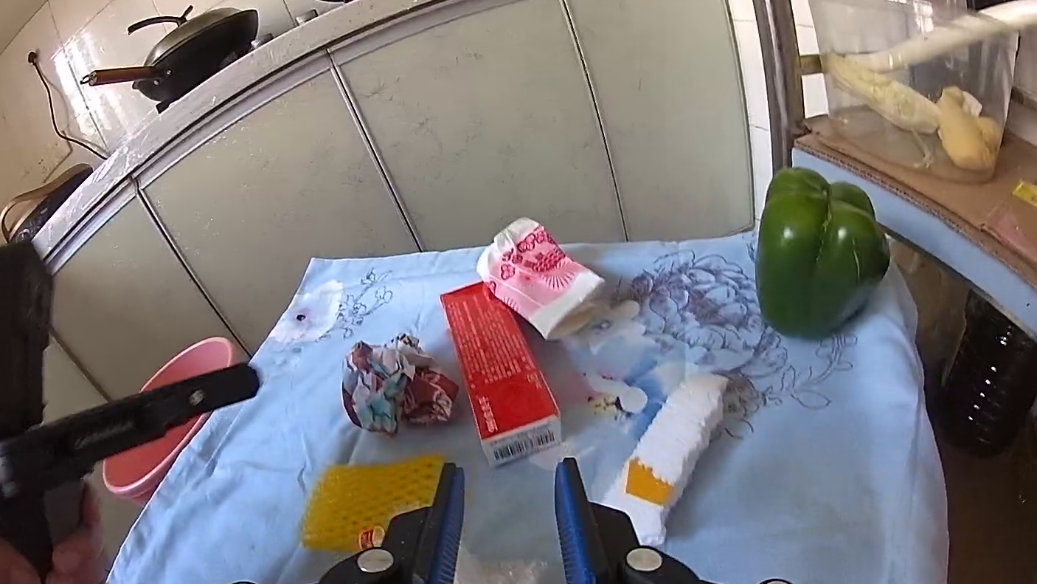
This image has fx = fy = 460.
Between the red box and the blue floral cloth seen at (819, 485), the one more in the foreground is the blue floral cloth.
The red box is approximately 4.0 cm in width.
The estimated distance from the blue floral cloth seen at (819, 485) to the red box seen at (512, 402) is 15.8 cm.
